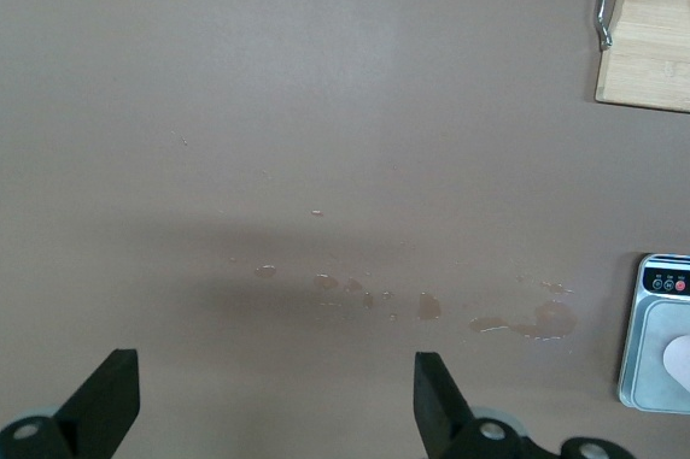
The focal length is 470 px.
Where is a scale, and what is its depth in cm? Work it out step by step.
Pixel: (648, 351)
Edges: (653, 254), (653, 412)
Size in the image = 412 - 254 = 158 px
Actual size ≈ 19.7 cm
Depth = focal length · actual size / size in the image = 470 · 19.7 / 158 = 58.6 cm
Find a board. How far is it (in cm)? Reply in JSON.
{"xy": [648, 12], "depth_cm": 54.1}
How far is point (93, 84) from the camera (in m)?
0.542
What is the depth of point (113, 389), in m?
0.131
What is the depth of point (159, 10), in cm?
53.3
